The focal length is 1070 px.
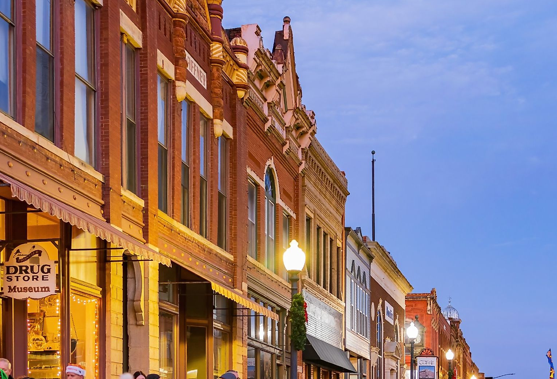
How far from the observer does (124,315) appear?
829 inches

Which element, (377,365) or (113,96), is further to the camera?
(377,365)

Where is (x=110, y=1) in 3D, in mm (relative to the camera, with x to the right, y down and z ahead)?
(-3170, -3542, 20265)

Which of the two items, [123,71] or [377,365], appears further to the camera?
[377,365]

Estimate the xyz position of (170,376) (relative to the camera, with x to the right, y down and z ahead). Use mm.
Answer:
(-2489, 4308, 24467)

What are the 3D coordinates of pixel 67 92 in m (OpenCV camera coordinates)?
(-3.61, -1.66, 18.36)

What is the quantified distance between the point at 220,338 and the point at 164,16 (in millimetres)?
9071

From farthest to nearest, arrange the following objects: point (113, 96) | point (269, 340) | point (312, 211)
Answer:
point (312, 211), point (269, 340), point (113, 96)

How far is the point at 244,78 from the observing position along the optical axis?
96.2ft

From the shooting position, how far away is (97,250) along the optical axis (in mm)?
19763

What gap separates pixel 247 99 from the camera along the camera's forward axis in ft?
99.7

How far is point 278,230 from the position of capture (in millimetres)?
35161

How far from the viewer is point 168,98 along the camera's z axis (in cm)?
2411

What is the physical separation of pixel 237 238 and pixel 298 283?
827 centimetres

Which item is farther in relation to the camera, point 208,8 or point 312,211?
point 312,211

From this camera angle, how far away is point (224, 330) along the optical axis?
28509 millimetres

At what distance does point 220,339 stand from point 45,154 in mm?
12164

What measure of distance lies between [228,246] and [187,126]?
14.9ft

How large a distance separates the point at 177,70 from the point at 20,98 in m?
7.91

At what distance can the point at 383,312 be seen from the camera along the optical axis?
202 feet

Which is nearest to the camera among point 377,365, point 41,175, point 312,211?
point 41,175

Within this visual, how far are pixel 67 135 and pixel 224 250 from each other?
10515 millimetres

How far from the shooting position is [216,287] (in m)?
24.1
